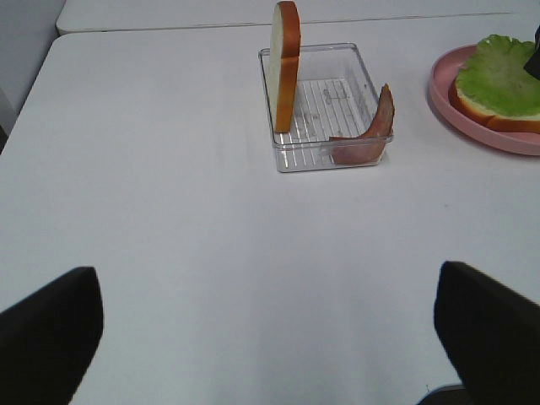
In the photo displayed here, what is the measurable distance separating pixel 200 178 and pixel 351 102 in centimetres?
23.7

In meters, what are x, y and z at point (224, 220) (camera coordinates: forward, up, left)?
(0.442, -0.039, 0.046)

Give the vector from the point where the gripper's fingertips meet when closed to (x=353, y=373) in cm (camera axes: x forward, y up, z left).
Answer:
(22.2, -12.3, -7.0)

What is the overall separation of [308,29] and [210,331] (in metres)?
0.52

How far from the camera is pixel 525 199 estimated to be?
1.514 feet

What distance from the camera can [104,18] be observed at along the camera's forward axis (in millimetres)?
709

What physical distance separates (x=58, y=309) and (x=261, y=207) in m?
0.36

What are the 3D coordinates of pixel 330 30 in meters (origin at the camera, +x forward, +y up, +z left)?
(0.691, 0.253, -0.103)

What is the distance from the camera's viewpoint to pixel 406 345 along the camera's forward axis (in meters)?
0.36

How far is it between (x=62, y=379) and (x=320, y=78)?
0.56 m

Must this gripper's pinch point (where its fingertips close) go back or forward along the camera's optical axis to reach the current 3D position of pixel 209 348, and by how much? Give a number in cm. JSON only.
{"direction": "forward", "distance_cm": 23.5}

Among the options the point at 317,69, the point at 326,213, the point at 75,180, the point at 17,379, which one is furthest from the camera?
the point at 317,69

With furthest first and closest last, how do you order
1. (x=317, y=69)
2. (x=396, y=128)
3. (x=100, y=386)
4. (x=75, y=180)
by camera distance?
1. (x=317, y=69)
2. (x=396, y=128)
3. (x=75, y=180)
4. (x=100, y=386)

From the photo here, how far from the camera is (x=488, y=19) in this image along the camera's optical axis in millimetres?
709

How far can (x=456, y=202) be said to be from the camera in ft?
1.50

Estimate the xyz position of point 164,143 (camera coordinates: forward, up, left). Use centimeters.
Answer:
(51.8, 5.1, 12.9)

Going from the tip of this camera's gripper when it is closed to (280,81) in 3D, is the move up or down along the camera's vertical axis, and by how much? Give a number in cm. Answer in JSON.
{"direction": "up", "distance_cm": 14.8}

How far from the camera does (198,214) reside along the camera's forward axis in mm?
448

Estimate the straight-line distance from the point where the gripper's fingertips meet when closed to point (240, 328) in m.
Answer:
0.27

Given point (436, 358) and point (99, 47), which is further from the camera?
point (99, 47)

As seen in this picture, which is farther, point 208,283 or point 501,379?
point 208,283

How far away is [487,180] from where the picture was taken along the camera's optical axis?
479 mm

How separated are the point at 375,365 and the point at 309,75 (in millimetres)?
399

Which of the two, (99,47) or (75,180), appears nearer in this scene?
(75,180)

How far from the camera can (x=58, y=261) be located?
410 millimetres

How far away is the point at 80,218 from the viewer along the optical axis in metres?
0.44

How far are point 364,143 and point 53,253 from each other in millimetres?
344
